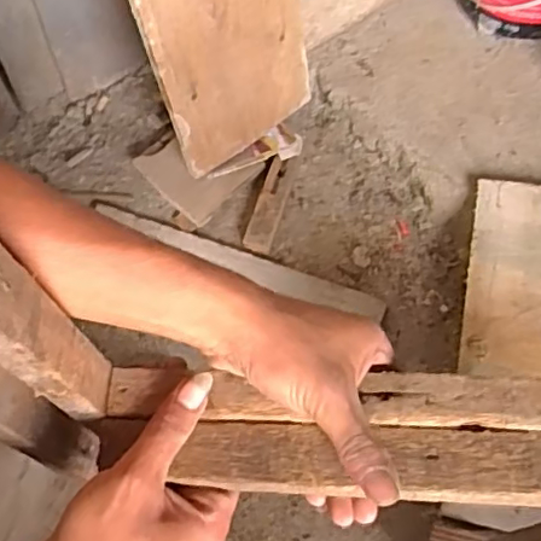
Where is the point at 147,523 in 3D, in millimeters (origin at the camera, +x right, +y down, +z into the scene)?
(-61, 125, 337)

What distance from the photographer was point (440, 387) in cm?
36.8

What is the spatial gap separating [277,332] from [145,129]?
55.7 centimetres

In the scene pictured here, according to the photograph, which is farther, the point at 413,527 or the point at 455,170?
the point at 455,170

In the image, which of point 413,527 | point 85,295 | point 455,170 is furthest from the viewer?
point 455,170

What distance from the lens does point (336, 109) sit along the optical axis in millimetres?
830

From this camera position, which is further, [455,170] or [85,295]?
[455,170]

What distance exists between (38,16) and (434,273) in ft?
1.733

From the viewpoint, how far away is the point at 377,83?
82.9cm

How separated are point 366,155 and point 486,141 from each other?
134mm

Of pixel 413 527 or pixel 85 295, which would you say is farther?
pixel 413 527

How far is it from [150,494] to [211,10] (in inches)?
18.52

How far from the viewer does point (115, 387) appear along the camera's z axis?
0.380m

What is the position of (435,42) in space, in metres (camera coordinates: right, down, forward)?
(0.207, -0.290, 0.861)

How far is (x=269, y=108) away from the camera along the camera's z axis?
783mm

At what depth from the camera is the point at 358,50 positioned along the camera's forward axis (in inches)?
33.61

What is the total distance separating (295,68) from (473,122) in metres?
0.218

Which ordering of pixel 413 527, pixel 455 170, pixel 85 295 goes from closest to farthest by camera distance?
pixel 85 295, pixel 413 527, pixel 455 170

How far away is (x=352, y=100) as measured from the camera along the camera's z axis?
2.683 ft

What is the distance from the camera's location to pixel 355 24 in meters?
0.867

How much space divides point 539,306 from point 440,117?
0.247 metres

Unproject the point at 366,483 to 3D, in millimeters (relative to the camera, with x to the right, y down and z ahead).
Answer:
(45, 103, 338)

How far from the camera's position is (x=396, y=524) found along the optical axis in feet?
2.161
